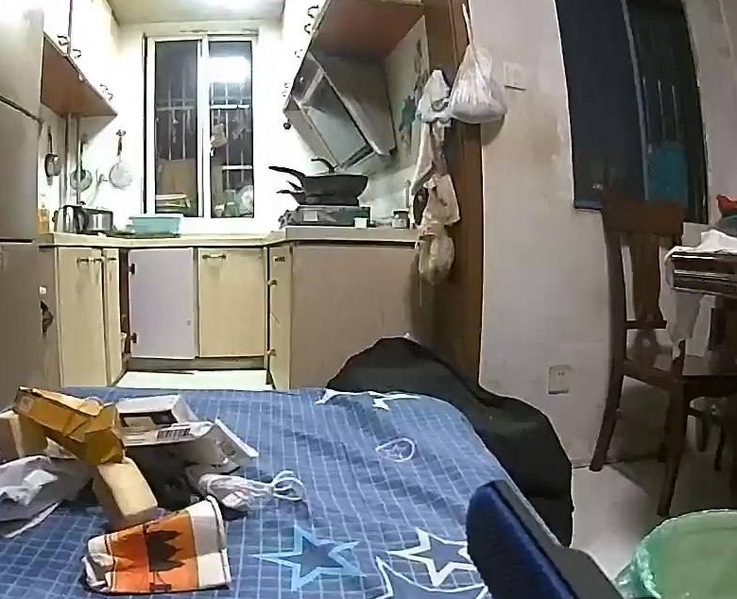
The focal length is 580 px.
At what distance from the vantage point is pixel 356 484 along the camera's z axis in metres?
0.474

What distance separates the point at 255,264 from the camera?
3337 mm

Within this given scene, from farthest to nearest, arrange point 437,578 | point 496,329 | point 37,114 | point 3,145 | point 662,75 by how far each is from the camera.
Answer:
point 662,75
point 496,329
point 37,114
point 3,145
point 437,578

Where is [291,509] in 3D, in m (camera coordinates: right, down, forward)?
(-0.054, 0.160, 0.419)

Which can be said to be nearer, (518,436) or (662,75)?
(518,436)

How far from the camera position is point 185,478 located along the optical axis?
435mm

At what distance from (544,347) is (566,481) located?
0.480m

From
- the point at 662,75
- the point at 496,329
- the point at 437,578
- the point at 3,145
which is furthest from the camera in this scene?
the point at 662,75

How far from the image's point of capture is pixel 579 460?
74.81 inches

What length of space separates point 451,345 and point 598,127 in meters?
0.938

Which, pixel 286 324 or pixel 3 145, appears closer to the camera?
pixel 3 145

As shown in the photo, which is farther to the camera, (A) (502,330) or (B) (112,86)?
(B) (112,86)

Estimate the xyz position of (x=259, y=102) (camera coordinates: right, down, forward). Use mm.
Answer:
(-693, -1346, 3740)

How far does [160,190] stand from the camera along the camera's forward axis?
12.052ft

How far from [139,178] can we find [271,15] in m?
1.408

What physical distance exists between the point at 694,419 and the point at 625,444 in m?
0.407

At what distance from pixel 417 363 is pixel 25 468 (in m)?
1.433

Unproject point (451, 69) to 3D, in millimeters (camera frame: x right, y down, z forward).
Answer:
(298, -742, 1785)

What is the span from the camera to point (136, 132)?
351.7 cm

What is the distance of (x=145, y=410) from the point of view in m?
0.458

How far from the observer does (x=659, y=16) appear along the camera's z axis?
2.004 metres

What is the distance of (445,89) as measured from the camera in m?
1.770

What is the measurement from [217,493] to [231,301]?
2989mm
